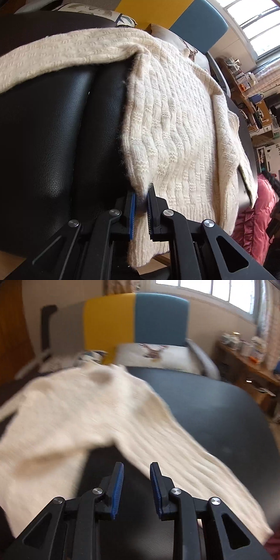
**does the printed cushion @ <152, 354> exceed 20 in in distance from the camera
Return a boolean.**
true

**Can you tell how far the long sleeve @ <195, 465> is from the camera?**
7.9 in

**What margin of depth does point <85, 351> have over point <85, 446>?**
23.0 in

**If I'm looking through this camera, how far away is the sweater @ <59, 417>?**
10.0 in

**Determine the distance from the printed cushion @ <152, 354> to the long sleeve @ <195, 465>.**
26.1 in

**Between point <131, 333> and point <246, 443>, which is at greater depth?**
point <131, 333>

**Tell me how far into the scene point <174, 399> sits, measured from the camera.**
12.7 in

